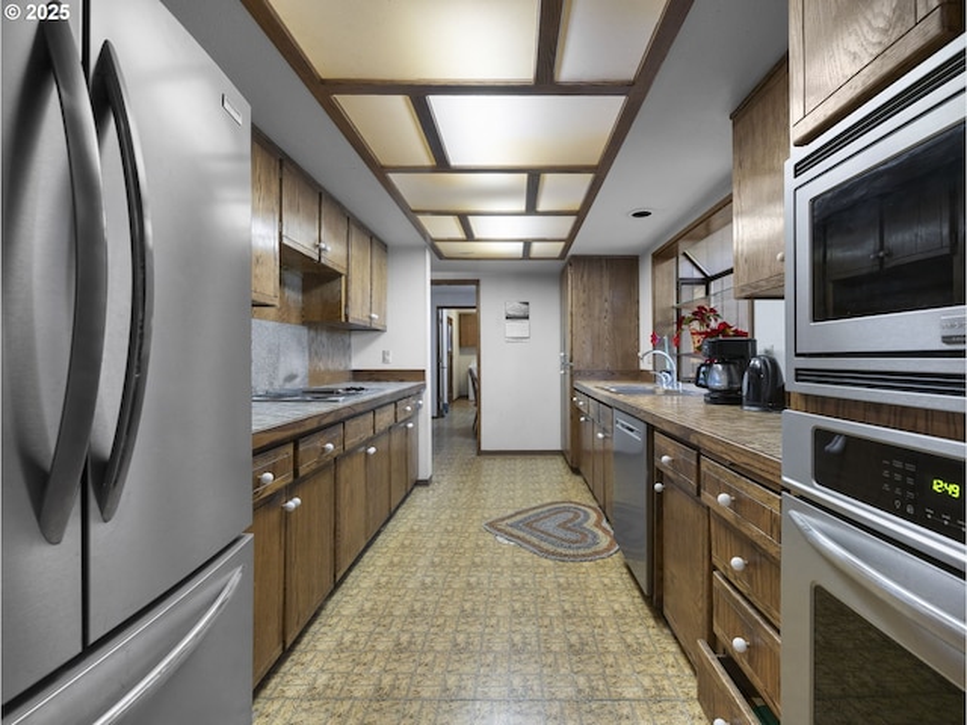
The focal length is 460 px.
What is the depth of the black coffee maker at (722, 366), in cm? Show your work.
Edge pixels: (726, 336), (726, 404)
Actual size ≈ 32.3 cm
Apparent size = 404 - 336 = 68 px
Depth = focal length × actual size / apparent size = 460 × 32.3 / 68 = 218.5 cm
